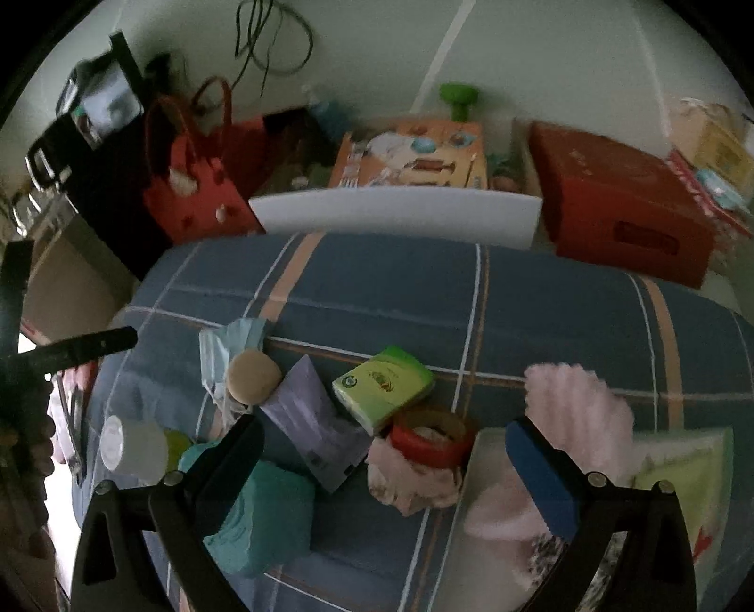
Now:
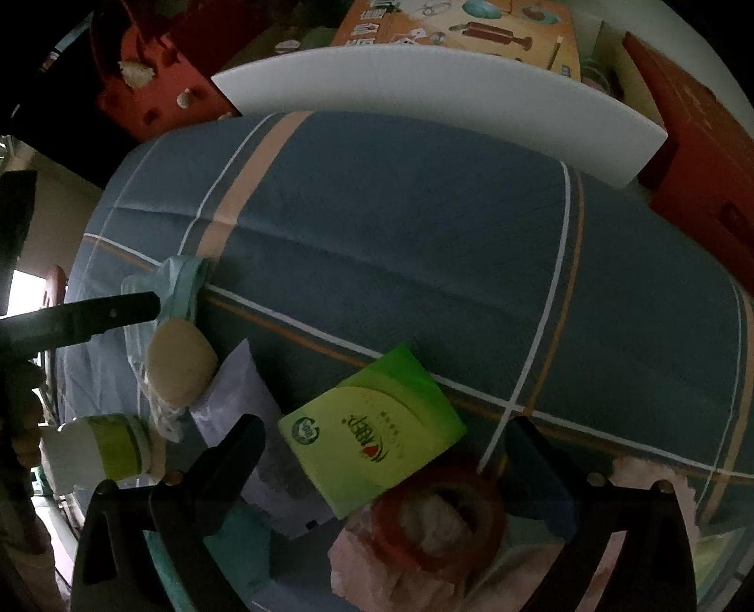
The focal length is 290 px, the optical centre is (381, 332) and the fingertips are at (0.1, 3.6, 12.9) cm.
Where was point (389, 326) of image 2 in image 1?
[386, 343]
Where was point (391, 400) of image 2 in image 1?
[392, 364]
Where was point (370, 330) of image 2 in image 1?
[375, 347]
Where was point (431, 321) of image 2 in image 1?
[409, 337]
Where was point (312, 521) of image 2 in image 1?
[349, 466]
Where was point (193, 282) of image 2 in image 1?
[261, 332]
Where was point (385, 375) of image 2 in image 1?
[387, 355]
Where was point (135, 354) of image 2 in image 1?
[209, 378]
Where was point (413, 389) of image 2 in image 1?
[403, 360]
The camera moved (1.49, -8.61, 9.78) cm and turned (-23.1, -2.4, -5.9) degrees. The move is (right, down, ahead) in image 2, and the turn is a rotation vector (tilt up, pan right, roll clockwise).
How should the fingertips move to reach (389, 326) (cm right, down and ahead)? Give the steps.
Match in image 1: (386, 343)
Lens distortion: small
With the camera's turn undone = (386, 343) rotated by (23.1, 2.4, 5.9) degrees = (404, 222)
Disparity in y = 222 - 326 = -104 px
Pixels from centre = 222 - 332 = -110 px
Depth = (focal length · move down - pixels from centre · move ahead) / disparity = (290 · (-8.61) - (-110) · 9.78) / (-104) = (-2496.9 - (-1075.8)) / (-104) = -1421.1 / (-104) = 13.7 cm
Right of the camera = (x - centre x) · depth / focal length = (389 - 381) · 13.7 / 290 = 0.4 cm
Down from the camera = (y - centre y) · depth / focal length = (326 - 332) · 13.7 / 290 = -0.3 cm
From the fingertips = (right, down, depth) - fingertips = (0.4, -0.3, 13.7) - (0.1, 3.6, 12.9) = (0.3, -3.9, 0.8) cm
Between the fingers? no
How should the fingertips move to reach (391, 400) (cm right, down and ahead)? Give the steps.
Match in image 1: (392, 364)
Lens distortion: small
With the camera's turn undone = (392, 364) rotated by (23.1, 2.4, 5.9) degrees = (408, 246)
Disparity in y = 246 - 400 = -154 px
Pixels from centre = 246 - 332 = -86 px
Depth = (focal length · move down - pixels from centre · move ahead) / disparity = (290 · (-8.61) - (-86) · 9.78) / (-154) = (-2496.9 - (-841.08)) / (-154) = -1655.82 / (-154) = 10.8 cm
Right of the camera = (x - centre x) · depth / focal length = (391 - 381) · 10.8 / 290 = 0.4 cm
Down from the camera = (y - centre y) · depth / focal length = (400 - 332) · 10.8 / 290 = 2.5 cm
From the fingertips = (right, down, depth) - fingertips = (0.4, 2.5, 10.8) - (0.1, 3.6, 12.9) = (0.3, -1.1, -2.1) cm
Between the fingers? maybe
